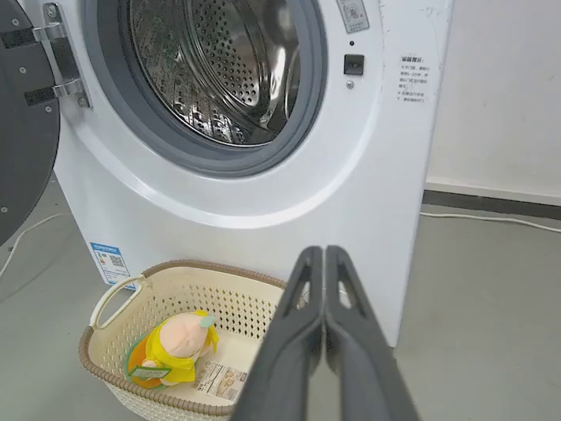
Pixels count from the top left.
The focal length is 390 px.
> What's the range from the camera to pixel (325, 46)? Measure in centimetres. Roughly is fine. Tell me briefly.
About 45 cm.
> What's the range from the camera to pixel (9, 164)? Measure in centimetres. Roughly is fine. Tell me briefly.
About 55 cm.
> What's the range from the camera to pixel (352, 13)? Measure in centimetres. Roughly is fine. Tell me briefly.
About 42 cm.
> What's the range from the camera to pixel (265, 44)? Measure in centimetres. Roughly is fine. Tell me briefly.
About 85 cm.
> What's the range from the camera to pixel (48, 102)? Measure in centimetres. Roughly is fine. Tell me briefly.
About 57 cm.
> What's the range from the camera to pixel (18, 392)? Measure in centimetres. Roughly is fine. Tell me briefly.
About 67 cm.
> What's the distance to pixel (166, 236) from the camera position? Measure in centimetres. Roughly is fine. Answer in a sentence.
The depth is 68 cm.
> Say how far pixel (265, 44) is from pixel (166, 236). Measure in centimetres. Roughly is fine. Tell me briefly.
46 cm
